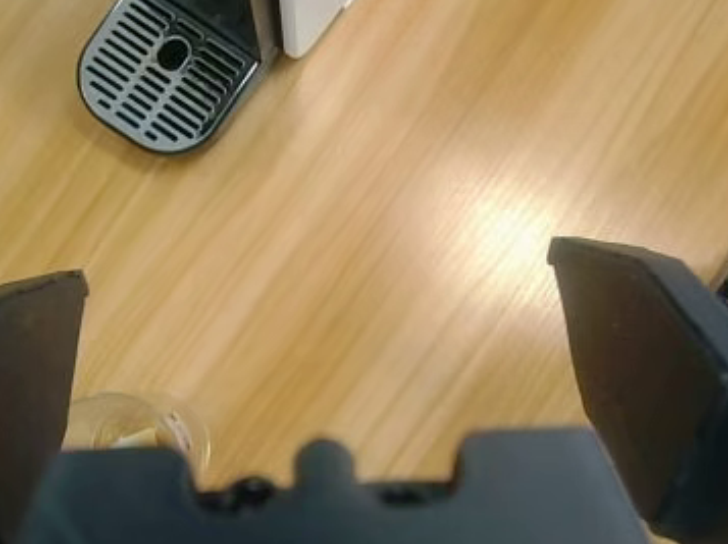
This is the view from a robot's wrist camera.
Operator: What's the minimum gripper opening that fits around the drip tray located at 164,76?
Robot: 8.3 cm.
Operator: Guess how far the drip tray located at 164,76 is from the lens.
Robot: 32.8 cm.
